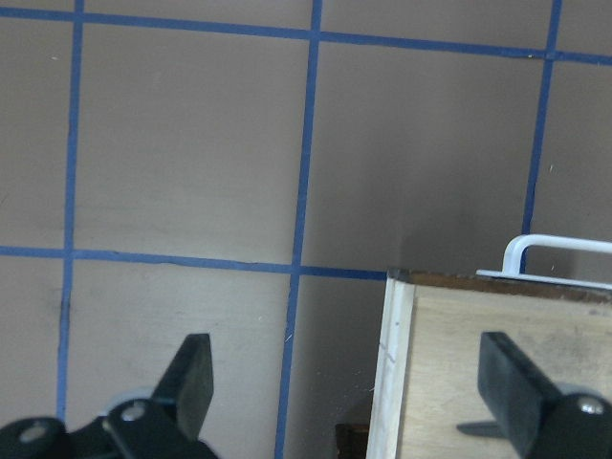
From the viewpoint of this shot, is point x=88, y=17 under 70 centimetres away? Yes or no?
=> Yes.
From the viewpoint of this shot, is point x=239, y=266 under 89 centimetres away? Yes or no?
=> Yes.
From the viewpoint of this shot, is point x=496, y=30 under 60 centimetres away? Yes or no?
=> Yes.
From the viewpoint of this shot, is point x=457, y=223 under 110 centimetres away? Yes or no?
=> Yes.
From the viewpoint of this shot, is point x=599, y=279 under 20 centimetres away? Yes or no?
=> No.
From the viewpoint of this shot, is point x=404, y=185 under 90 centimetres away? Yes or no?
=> Yes.
